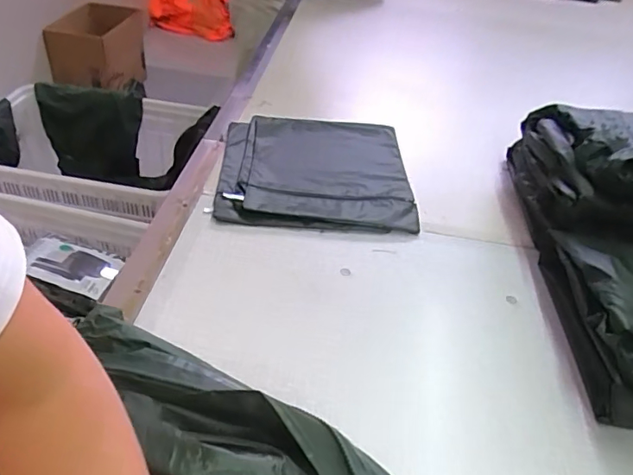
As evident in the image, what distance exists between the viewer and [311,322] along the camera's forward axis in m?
0.610

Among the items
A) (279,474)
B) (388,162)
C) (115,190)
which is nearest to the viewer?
(279,474)

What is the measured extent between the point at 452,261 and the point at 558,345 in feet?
0.545

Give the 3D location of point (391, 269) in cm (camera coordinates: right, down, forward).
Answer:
(10.1, 4.4, 69.8)

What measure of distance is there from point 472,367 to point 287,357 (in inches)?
8.22

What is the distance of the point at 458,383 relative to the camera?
22.19 inches

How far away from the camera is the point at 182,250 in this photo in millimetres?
681

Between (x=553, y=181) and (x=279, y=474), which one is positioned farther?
(x=553, y=181)

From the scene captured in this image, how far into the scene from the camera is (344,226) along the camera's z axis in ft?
2.476

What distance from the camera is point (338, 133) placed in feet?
3.166

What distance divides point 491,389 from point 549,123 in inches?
18.36

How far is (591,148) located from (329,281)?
0.408 metres

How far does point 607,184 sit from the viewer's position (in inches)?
26.93

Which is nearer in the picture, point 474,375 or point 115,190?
point 474,375

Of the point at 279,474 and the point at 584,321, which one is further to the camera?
the point at 584,321

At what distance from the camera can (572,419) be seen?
0.562m

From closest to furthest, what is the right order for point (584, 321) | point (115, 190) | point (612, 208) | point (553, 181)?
point (584, 321)
point (612, 208)
point (553, 181)
point (115, 190)

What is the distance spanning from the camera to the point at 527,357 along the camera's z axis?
61.4 cm

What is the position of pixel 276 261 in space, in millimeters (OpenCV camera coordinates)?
(-54, 32, 689)

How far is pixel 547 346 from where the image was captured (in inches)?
25.14

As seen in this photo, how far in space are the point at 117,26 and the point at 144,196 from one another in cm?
115.2

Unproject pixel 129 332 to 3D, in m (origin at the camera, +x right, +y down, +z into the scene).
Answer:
(-0.197, 0.100, 0.523)

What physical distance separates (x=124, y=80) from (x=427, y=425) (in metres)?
2.218
